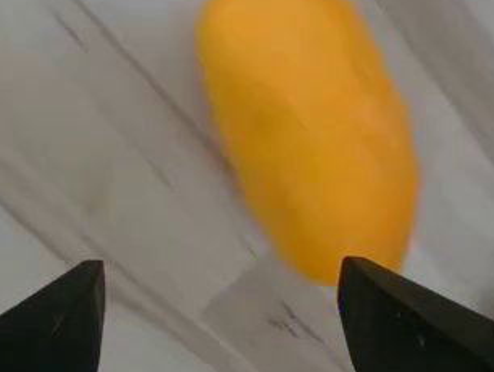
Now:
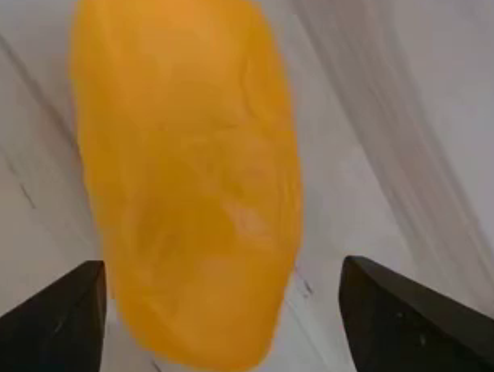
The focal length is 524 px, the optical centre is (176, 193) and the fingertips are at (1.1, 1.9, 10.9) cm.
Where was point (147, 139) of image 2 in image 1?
[277, 126]
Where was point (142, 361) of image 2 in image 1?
[275, 302]
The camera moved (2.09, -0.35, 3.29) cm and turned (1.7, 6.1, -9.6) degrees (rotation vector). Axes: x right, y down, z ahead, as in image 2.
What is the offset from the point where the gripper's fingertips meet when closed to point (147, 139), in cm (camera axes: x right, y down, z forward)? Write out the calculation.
Same point in image 1: (277, 126)
Lens distortion: small
Without the rotation = (277, 126) rotated by (-1.7, -6.1, 9.6) degrees = (228, 155)
Disparity in x = 228 - 147 = 81 px
Pixels from centre = 228 - 176 = 52 px
Depth = (focal length * move right - pixels from centre * move ahead) / disparity = (524 * 2.09 - 52 * 3.29) / 81 = (1095.16 - 171.08) / 81 = 924.08 / 81 = 11.4 cm
Right of the camera = (x - centre x) * depth / focal length = (147 - 176) * 11.4 / 524 = -0.6 cm
Down from the camera = (y - centre y) * depth / focal length = (139 - 193) * 11.4 / 524 = -1.2 cm
Offset = (right, down, depth) - fingertips = (-0.6, -1.2, 11.4) - (1.1, 1.9, 10.9) = (-1.7, -3.1, 0.5) cm
Between the fingers? no
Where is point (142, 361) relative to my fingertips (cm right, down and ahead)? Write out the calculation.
Same point in image 1: (275, 302)
Lens distortion: small
Without the rotation = (275, 302) rotated by (-1.7, -6.1, 9.6) degrees = (198, 327)
Disparity in x = 198 - 142 = 56 px
Pixels from centre = 198 - 176 = 22 px
Depth = (focal length * move right - pixels from centre * move ahead) / disparity = (524 * 2.09 - 22 * 3.29) / 56 = (1095.16 - 72.38) / 56 = 1022.78 / 56 = 18.3 cm
Right of the camera = (x - centre x) * depth / focal length = (142 - 176) * 18.3 / 524 = -1.2 cm
Down from the camera = (y - centre y) * depth / focal length = (361 - 193) * 18.3 / 524 = 5.9 cm
Offset = (right, down, depth) - fingertips = (-1.2, 5.9, 18.3) - (1.1, 1.9, 10.9) = (-2.3, 4.0, 7.4) cm
Between the fingers? no
